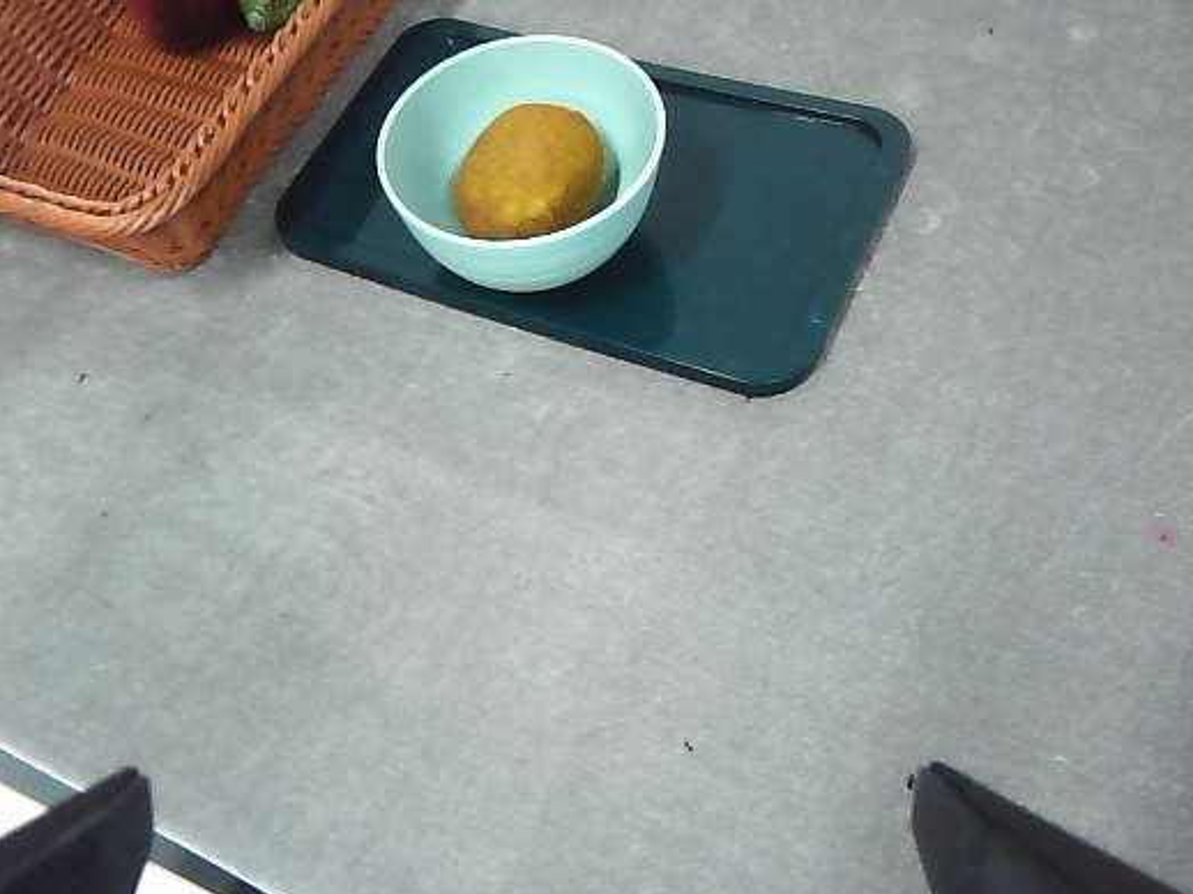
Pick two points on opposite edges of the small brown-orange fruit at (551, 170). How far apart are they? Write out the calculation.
True size: about 6.3 cm
Opposite edges: (459, 170), (606, 170)
Size in pixels = 606 - 459 = 147 px
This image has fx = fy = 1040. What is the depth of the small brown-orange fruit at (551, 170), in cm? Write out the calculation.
Distance = focal length * true size / size in pixels = 1040 * 6.3 / 147 = 44.6 cm
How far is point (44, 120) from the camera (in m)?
0.547
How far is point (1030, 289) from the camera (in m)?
0.432
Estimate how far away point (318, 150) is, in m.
0.520
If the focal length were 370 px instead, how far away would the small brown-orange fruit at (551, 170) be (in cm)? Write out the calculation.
Distance = focal length * true size / size in pixels = 370 * 6.3 / 147 = 15.9 cm
